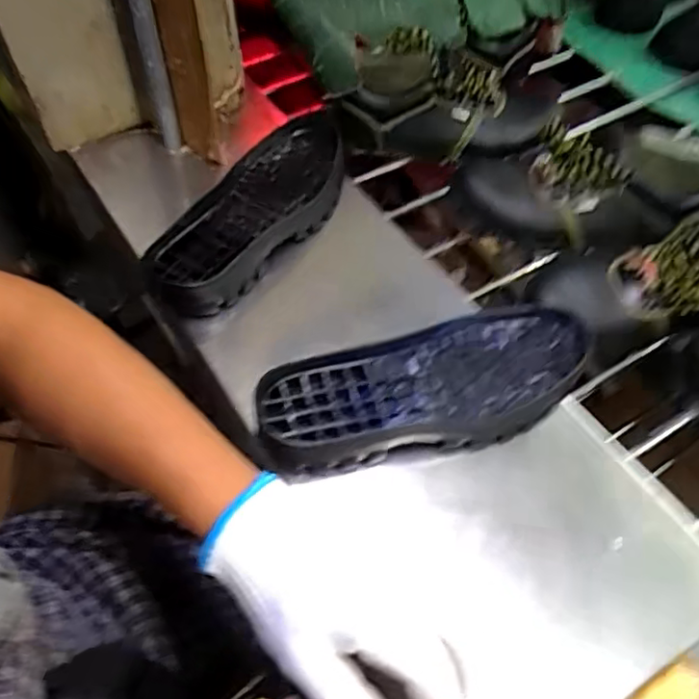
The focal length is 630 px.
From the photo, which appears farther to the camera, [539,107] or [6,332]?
[539,107]

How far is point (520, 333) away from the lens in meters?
0.548

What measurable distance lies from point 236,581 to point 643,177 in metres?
0.515

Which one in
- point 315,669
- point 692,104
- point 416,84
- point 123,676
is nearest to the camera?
point 315,669

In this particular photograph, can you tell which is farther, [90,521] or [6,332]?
[90,521]

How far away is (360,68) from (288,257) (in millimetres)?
226

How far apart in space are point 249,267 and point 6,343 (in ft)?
0.768

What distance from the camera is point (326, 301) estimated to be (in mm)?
780

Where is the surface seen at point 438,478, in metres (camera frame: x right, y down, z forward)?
(0.069, 0.099, 0.486)

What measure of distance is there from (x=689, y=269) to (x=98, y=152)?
23.20 inches

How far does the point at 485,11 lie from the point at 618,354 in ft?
1.414

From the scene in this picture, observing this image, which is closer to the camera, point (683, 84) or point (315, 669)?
point (315, 669)

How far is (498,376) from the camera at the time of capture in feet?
1.711

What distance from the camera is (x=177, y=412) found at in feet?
1.355

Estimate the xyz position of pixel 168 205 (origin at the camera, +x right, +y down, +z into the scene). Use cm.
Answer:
(-19.8, -15.8, 68.8)

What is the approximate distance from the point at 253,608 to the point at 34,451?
0.855 meters

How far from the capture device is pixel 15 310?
39.4cm

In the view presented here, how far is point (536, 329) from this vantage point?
545mm

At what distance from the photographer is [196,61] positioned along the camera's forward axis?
1.946 ft

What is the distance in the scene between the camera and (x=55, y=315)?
408mm

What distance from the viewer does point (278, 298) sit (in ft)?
2.590

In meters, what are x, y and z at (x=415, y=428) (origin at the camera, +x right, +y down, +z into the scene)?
(0.049, 0.059, 0.471)

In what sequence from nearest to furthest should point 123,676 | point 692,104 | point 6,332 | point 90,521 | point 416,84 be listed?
point 6,332 → point 123,676 → point 90,521 → point 416,84 → point 692,104
